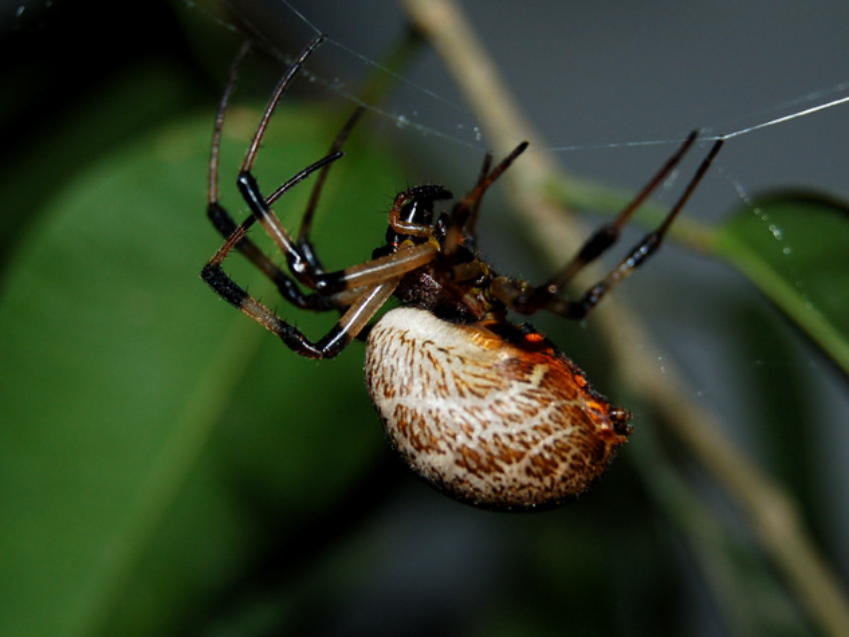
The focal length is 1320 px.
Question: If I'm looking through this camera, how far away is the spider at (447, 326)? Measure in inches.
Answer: 2.7 inches

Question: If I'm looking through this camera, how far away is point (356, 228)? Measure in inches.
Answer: 3.1 inches

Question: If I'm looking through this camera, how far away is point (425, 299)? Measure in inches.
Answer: 2.9 inches

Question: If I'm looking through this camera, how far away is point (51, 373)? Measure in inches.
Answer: 2.8 inches

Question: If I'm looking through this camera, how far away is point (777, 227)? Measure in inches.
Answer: 2.7 inches

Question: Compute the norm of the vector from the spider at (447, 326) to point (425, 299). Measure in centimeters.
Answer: 0.5 centimeters

